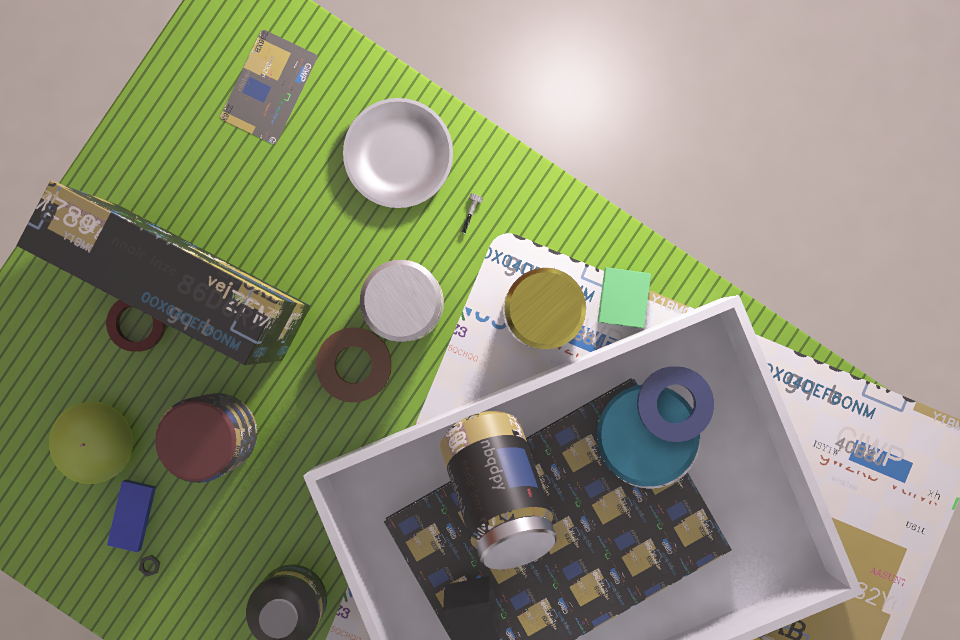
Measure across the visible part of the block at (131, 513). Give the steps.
Actual span ≈ 5.8 cm
Edge pixels: (123, 548), (139, 482)
Span in pixels = √((139 − 123)² + (548 − 482)²) = 68 px
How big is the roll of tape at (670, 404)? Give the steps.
Actual span ≈ 6.2 cm
Edge pixels: (637, 404), (713, 404)
Span in pixels = 713 − 637 = 76 px
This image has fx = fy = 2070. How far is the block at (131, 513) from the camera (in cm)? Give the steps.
Depth = focal length × actual span ÷ span in pixels = 2070 × 5.8 ÷ 68 = 176.6 cm
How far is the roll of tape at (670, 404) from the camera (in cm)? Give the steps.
Depth = focal length × actual span ÷ span in pixels = 2070 × 6.2 ÷ 76 = 168.9 cm
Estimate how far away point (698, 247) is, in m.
2.435
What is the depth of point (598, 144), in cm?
243.6
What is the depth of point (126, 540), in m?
1.767
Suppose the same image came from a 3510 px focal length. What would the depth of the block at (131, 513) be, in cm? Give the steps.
Depth = focal length × actual span ÷ span in pixels = 3510 × 5.8 ÷ 68 = 299.4 cm
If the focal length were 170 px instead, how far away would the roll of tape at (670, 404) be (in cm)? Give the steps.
Depth = focal length × actual span ÷ span in pixels = 170 × 6.2 ÷ 76 = 13.9 cm
